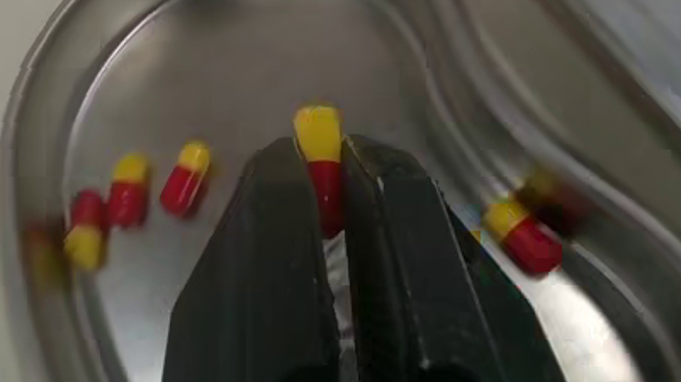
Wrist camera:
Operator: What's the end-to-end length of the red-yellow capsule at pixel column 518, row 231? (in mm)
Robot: Approximately 17 millimeters.
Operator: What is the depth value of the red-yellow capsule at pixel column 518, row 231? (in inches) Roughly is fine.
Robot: About 5 inches from the camera.
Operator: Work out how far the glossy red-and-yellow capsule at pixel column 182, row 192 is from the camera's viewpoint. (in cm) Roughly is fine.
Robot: I'd say 16 centimeters.
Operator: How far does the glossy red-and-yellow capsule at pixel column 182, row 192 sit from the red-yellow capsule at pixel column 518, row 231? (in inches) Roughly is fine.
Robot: 3 inches
